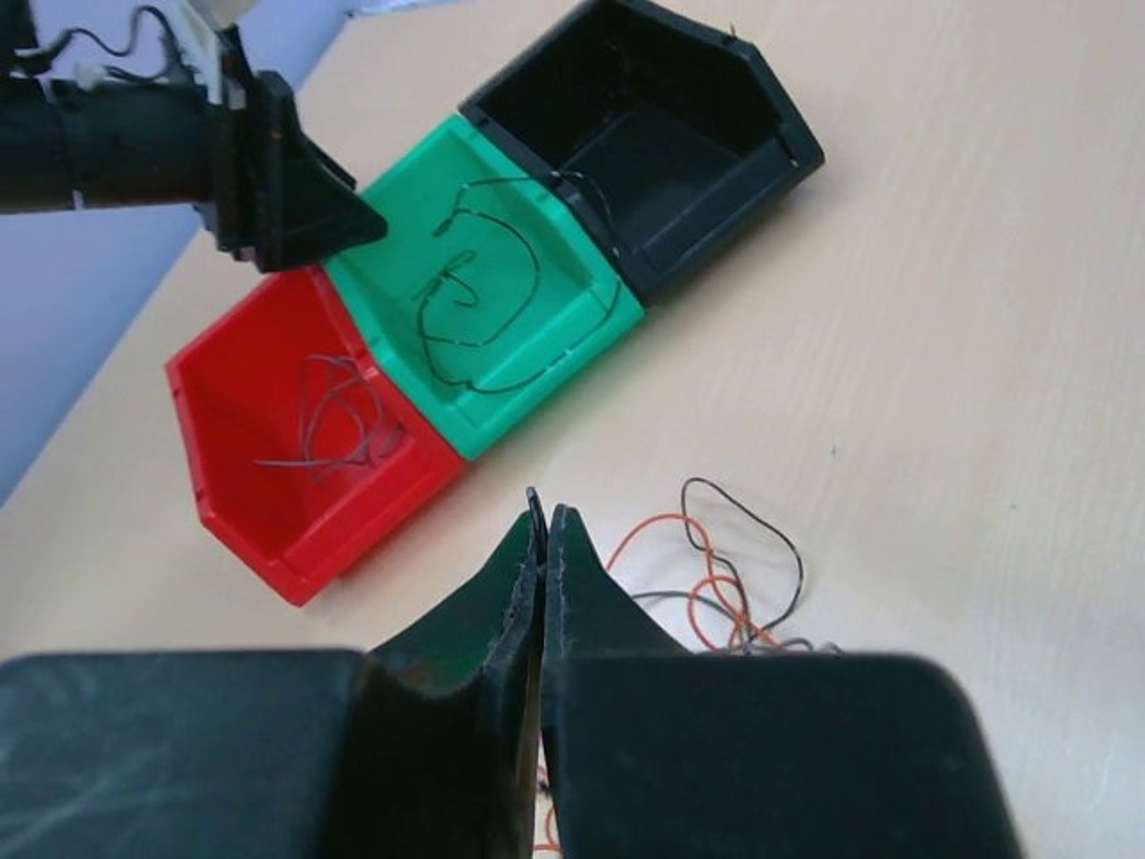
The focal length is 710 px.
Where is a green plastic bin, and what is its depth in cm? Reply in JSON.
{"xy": [487, 296], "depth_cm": 45.0}
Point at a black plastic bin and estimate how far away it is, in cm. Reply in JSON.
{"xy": [657, 124], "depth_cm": 45.4}
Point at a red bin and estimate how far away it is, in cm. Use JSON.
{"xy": [312, 457], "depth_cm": 45.0}
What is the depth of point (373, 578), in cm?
39.1
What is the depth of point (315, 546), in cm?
36.2
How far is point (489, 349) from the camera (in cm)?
42.8
